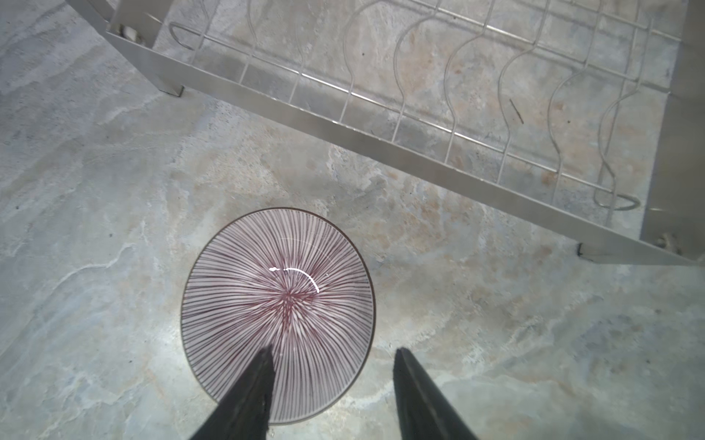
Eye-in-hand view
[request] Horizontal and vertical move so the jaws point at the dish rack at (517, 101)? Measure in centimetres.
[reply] Right: 17 cm and up: 8 cm
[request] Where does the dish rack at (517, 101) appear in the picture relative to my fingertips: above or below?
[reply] Above
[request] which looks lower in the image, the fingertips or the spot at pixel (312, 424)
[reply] The spot at pixel (312, 424)
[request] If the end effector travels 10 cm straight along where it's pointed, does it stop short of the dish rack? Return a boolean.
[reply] True
